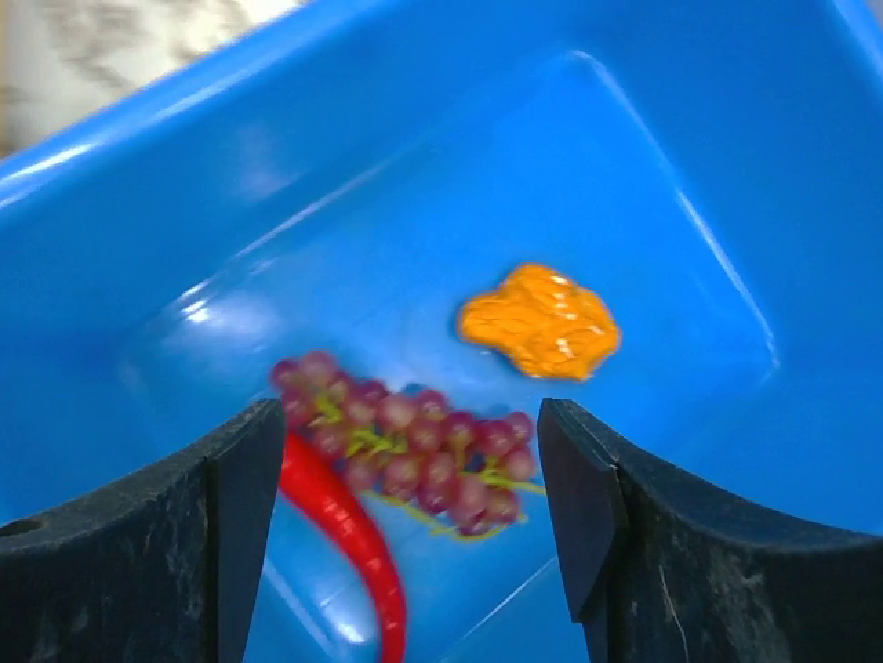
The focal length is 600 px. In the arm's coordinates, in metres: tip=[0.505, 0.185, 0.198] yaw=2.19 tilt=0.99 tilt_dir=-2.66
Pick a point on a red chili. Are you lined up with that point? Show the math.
Red chili: at (312, 486)
Spot straight below the gripper: (359, 403)
Offset right in the picture ≈ -0.022 m
Offset up in the picture ≈ -0.040 m
Picture right, in the arm's axes = (cos(yaw), sin(yaw)) = (cos(2.19), sin(2.19)) = (-0.580, 0.814)
Picture up, in the arm's axes = (-sin(yaw), cos(yaw)) = (-0.814, -0.580)
Move = offset right × picture right + offset up × picture up = -0.022 × (-0.580, 0.814) + (-0.040) × (-0.814, -0.580) = (0.045, 0.005) m
New position = tip + move = (0.505, 0.185) + (0.045, 0.005) = (0.550, 0.190) m
Length of the move = √(0.045² + 0.005²) = 0.045 m
Lined up (within 0.02 m)? 0.045 ≥ 0.02, so no
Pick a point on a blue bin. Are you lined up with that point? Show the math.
Blue bin: at (686, 148)
Spot straight below the gripper: (359, 403)
Offset right in the picture ≈ 0.190 m
Offset up in the picture ≈ 0.148 m
Picture right, in the arm's axes = (cos(yaw), sin(yaw)) = (cos(2.19), sin(2.19)) = (-0.580, 0.814)
Picture up, in the arm's axes = (-sin(yaw), cos(yaw)) = (-0.814, -0.580)
Move = offset right × picture right + offset up × picture up = 0.190 × (-0.580, 0.814) + 0.148 × (-0.814, -0.580) = (-0.231, 0.069) m
New position = tip + move = (0.505, 0.185) + (-0.231, 0.069) = (0.274, 0.254) m
Length of the move = √((-0.231)² + 0.069²) = 0.241 m
Lined up (within 0.02 m)? 0.241 ≥ 0.02, so no
